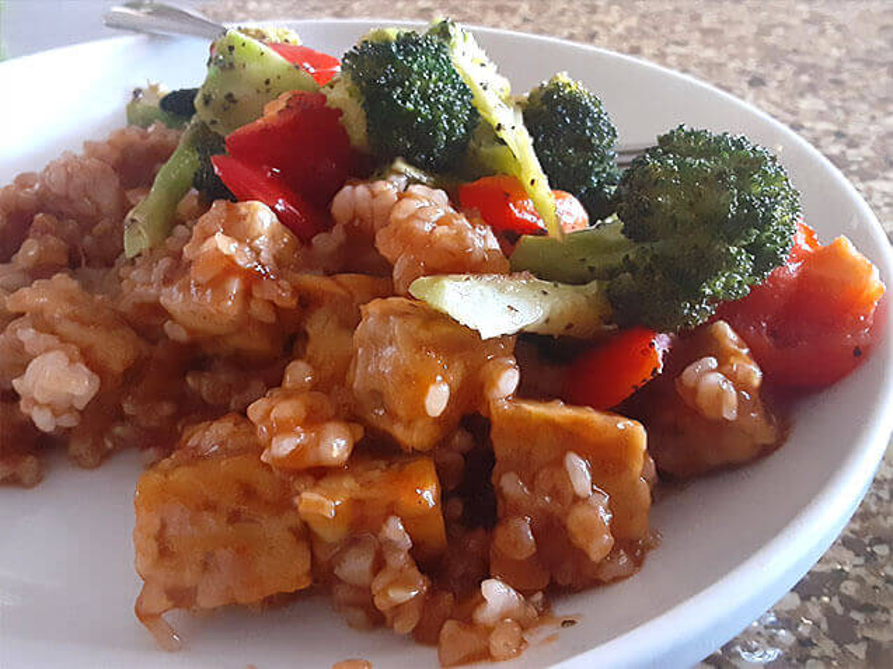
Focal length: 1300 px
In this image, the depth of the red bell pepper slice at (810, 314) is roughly 8.5 inches.
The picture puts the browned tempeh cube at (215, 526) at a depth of 7.7 inches.
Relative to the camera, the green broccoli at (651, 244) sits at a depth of 8.4 inches.
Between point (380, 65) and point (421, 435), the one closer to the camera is point (421, 435).
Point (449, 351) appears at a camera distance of 7.8 inches.
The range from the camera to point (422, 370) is 7.7 inches.
